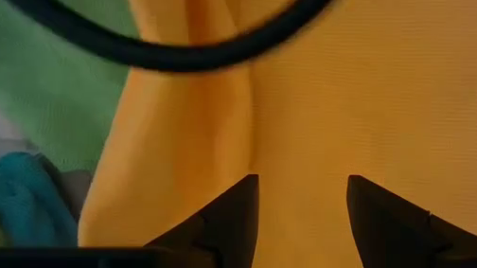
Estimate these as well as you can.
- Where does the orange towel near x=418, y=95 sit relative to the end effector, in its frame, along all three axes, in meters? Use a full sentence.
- It needs 0.058 m to the right, 0.024 m up and 0.053 m forward.
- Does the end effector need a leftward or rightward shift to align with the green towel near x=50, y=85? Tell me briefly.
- Left for the green towel near x=50, y=85.
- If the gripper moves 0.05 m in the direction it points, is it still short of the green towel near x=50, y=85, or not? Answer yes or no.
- yes
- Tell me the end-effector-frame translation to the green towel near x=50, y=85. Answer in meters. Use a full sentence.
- It's 0.147 m to the left, 0.024 m up and 0.082 m forward.
